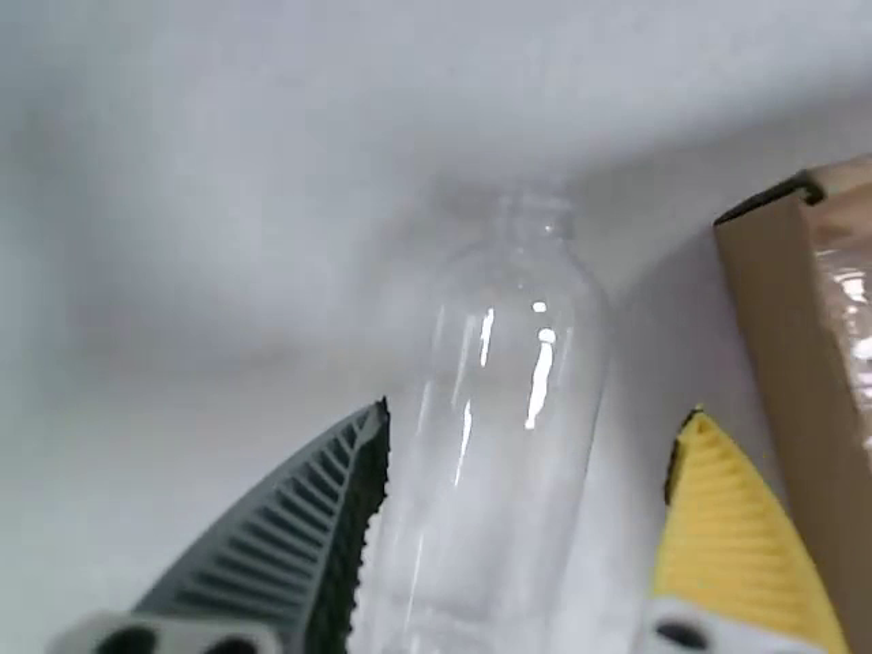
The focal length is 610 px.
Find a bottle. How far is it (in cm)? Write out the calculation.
Position in the image: (477, 534)
Opposite edges: (416, 416), (589, 449)
Span in pixels = √((589 − 416)² + (449 − 416)²) = 176 px
Actual span ≈ 4.6 cm
Distance = focal length × actual span ÷ span in pixels = 610 × 4.6 ÷ 176 = 15.9 cm
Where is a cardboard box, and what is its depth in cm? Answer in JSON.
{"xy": [765, 237], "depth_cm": 13.4}
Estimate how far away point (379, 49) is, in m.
0.168
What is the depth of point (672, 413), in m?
0.158
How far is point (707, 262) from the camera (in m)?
0.158
